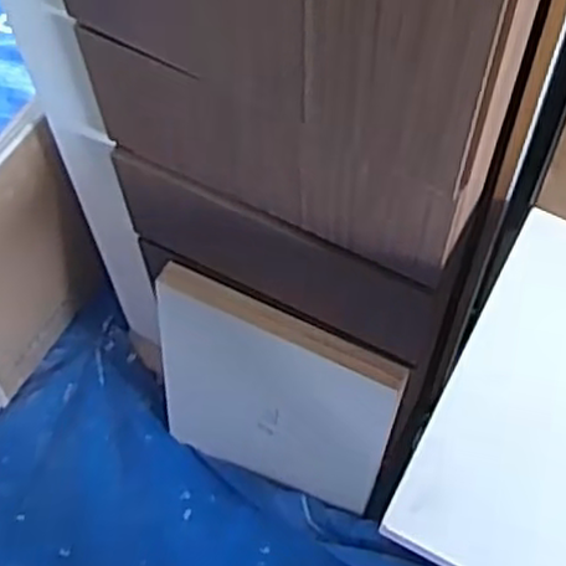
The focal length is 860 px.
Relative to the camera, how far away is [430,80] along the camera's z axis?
2.291 feet

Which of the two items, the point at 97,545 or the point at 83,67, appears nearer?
the point at 83,67

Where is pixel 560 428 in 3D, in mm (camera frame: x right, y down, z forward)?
(495, 260, 1514)

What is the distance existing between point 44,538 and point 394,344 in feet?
2.572

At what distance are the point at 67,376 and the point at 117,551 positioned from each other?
1.171 ft

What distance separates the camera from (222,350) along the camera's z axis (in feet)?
4.600

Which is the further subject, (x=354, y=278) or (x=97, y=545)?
(x=97, y=545)

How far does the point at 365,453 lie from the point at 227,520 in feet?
1.100

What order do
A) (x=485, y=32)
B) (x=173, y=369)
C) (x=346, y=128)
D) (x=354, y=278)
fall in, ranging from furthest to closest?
(x=173, y=369)
(x=354, y=278)
(x=346, y=128)
(x=485, y=32)

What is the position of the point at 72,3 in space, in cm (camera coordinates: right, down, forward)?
(-22.6, -30.2, 92.5)

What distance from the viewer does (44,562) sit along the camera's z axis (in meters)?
1.546

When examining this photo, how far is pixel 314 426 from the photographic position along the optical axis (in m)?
1.400

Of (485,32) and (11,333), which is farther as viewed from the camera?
(11,333)

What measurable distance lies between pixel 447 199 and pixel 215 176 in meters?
0.346

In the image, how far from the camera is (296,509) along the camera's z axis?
1548 mm

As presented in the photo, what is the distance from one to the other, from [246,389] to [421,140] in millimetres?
753

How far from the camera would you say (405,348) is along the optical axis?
46.23 inches

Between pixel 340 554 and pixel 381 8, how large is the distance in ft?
3.582

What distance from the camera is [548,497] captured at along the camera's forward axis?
5.142 feet

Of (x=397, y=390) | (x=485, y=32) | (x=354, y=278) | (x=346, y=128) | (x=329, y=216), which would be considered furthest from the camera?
(x=397, y=390)

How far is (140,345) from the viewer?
172.9 cm

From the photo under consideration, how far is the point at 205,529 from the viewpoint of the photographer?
5.090ft

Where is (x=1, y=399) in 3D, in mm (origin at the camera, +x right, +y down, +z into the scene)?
(-521, 214, 1652)
